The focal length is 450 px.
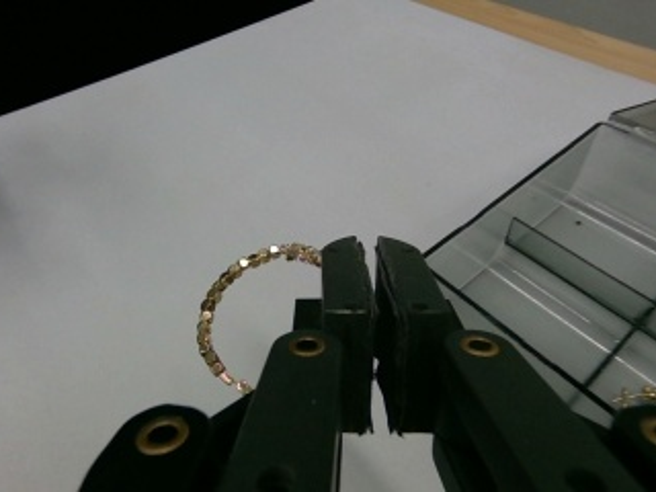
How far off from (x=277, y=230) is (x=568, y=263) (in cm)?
13.3

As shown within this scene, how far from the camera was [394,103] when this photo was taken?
301 mm

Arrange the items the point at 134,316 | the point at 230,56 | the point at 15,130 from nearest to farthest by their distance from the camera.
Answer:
the point at 134,316
the point at 15,130
the point at 230,56

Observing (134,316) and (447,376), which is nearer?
(447,376)

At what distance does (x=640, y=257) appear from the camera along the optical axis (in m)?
0.199

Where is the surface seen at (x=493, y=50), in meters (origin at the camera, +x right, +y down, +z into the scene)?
(0.127, -0.151, 0.341)

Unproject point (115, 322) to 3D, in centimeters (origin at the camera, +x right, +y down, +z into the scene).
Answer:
(-9.4, 3.4, 19.7)

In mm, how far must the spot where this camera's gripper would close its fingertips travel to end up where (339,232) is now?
113

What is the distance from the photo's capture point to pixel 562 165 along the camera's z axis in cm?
19.1

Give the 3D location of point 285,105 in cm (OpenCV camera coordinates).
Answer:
(-2.9, -9.7, 30.8)

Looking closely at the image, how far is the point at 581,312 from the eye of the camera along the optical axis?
181 mm

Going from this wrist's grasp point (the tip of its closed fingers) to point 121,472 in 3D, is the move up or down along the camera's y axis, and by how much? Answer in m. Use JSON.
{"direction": "down", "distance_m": 0.019}

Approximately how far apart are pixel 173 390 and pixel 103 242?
0.099 m

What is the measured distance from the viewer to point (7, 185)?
0.881 feet

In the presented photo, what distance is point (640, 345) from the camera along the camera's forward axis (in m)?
0.169

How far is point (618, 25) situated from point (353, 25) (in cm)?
116.9

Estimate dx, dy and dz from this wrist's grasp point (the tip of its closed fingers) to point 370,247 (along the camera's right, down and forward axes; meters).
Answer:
(0.011, -0.006, 0.104)

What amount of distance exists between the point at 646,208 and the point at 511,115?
109 millimetres

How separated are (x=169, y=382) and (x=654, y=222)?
8.72 inches

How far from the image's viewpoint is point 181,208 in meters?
0.245

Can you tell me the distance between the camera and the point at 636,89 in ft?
0.964

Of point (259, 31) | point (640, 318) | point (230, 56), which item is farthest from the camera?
point (259, 31)

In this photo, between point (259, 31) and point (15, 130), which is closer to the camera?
point (15, 130)

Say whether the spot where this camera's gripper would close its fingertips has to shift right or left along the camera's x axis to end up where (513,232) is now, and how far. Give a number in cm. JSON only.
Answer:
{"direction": "right", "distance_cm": 7.1}

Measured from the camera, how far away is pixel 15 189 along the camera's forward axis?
0.872 ft

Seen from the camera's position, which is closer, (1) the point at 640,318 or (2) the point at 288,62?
(1) the point at 640,318

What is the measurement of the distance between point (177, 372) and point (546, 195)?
0.177 meters
